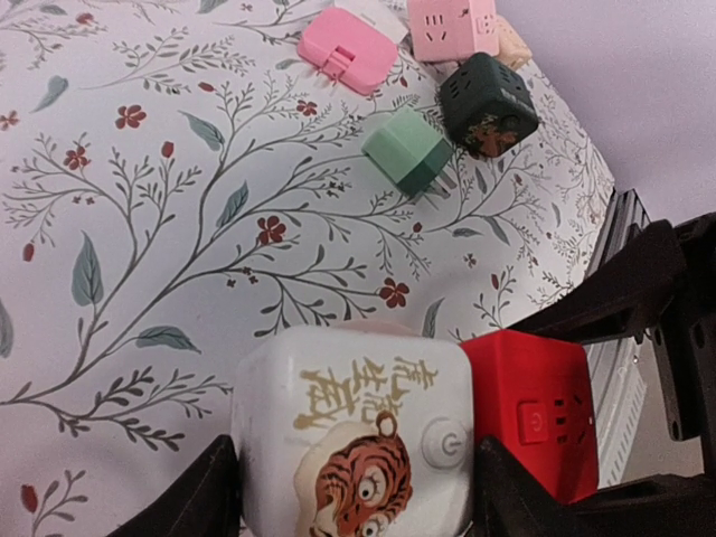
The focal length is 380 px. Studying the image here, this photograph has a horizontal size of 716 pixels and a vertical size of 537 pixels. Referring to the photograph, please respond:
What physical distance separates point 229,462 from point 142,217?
0.384 feet

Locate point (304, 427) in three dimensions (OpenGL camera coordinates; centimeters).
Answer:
(-1.0, -3.4, -7.3)

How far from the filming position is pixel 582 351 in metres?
0.126

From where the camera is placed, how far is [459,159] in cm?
27.6

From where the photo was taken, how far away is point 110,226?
0.143 m

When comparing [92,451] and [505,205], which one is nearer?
[92,451]

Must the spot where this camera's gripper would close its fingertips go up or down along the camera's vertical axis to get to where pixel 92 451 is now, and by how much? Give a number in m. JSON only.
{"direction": "down", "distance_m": 0.020}

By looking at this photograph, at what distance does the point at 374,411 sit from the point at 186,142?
159mm

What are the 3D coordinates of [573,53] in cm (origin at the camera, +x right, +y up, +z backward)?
(34.3, 33.0, -46.9)

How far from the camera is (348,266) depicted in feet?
0.643

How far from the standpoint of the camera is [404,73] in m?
0.283

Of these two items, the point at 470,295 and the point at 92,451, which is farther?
the point at 470,295

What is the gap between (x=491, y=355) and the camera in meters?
0.104

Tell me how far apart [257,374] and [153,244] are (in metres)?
0.100

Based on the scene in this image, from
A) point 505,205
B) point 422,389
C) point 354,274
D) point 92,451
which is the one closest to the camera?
point 422,389

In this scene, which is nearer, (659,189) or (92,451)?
(92,451)

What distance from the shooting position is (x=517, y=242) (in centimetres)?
27.8

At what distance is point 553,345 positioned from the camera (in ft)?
0.383

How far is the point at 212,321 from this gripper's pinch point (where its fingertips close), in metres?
0.091

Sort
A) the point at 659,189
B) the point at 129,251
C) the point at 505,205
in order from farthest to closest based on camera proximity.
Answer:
the point at 659,189 > the point at 505,205 > the point at 129,251

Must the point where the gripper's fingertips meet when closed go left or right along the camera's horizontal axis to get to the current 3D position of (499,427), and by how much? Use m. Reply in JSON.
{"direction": "right", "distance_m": 0.040}

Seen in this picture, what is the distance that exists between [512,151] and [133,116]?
0.309 m

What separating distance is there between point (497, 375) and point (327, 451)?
0.179 ft

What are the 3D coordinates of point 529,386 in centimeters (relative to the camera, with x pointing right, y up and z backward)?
(5.3, -3.7, -10.4)

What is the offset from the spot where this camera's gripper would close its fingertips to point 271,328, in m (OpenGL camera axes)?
(-0.037, 0.024, -0.073)

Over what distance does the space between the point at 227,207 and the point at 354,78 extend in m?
0.128

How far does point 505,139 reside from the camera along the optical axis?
27.1 centimetres
